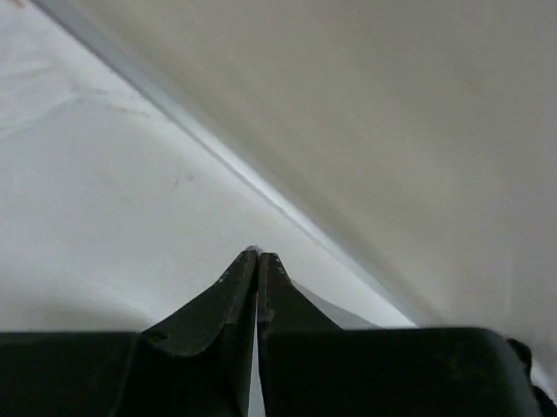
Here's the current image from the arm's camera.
1. How far away from the viewer does the spot at <3, 216> sit?
Options: 7in | 14in
14in
2. How far away from the viewer does the spot at <442, 44> sit?
Options: 7in | 13in
13in
3. How far away from the viewer does the spot at <455, 66> sit?
Options: 20in | 14in | 9in | 29in
14in
4. How far away from the viewer does the spot at <106, 174> sit?
Options: 16in | 11in | 7in
16in
5. How far away from the viewer does the spot at <301, 326> sit?
Options: 2in | 3in
3in
6. How far away from the viewer does the spot at <23, 175> sit?
Options: 25in | 5in | 8in | 14in
14in
